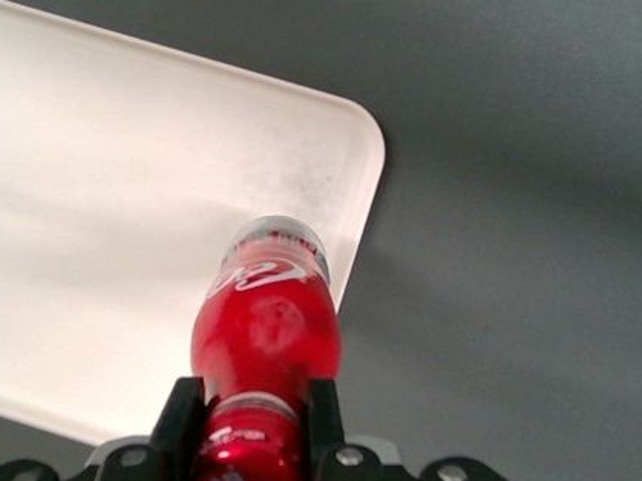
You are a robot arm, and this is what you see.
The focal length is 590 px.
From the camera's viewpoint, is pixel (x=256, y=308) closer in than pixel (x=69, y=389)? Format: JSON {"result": true}
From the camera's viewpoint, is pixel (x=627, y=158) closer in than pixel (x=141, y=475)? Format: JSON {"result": false}
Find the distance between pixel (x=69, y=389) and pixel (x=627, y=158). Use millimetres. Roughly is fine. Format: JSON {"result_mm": 402}
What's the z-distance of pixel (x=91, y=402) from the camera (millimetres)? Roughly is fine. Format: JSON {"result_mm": 404}
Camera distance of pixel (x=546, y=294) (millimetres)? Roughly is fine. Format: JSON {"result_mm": 399}
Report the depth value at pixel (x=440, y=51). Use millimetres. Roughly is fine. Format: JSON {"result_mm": 374}
